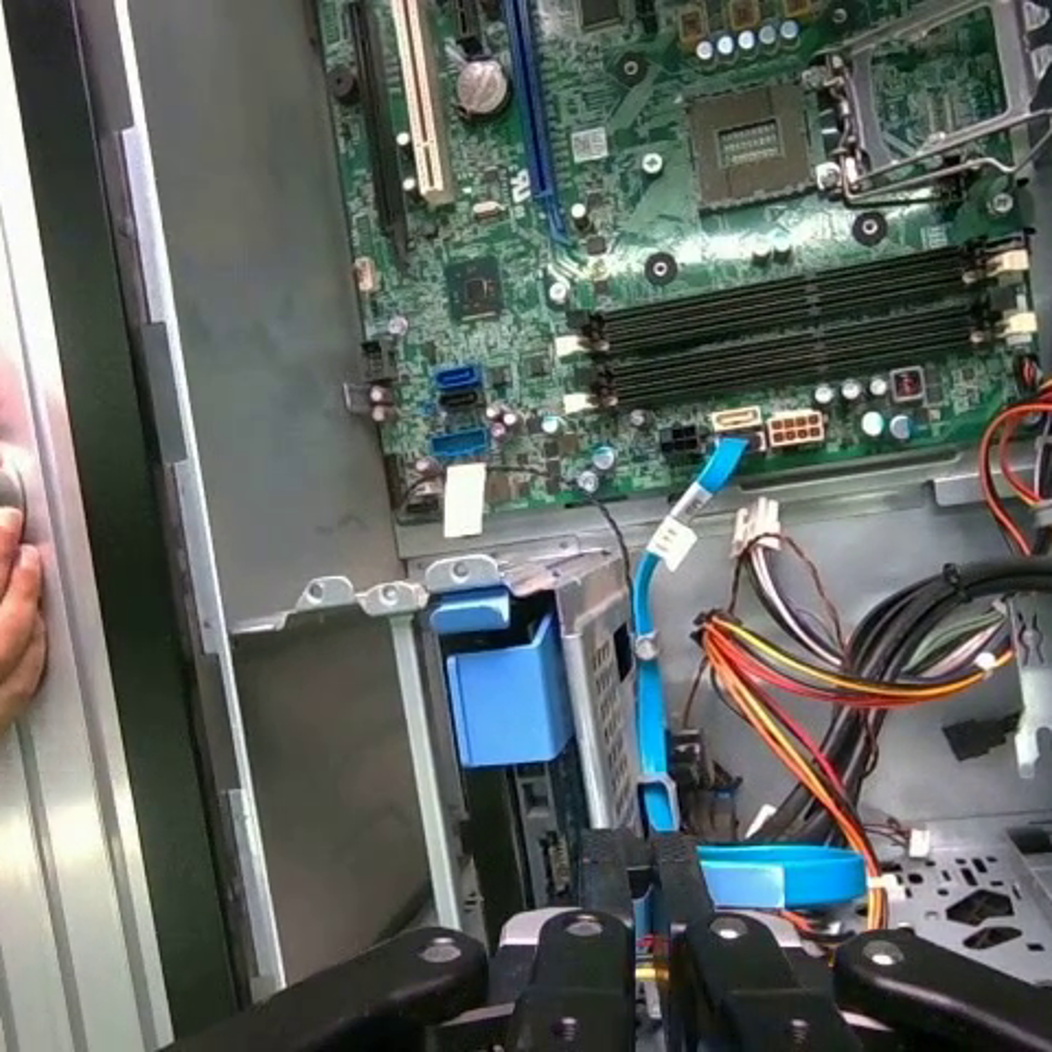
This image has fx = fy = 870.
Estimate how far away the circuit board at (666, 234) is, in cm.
31.8
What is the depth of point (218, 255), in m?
0.26
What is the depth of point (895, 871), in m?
0.32
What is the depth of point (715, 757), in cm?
34.1
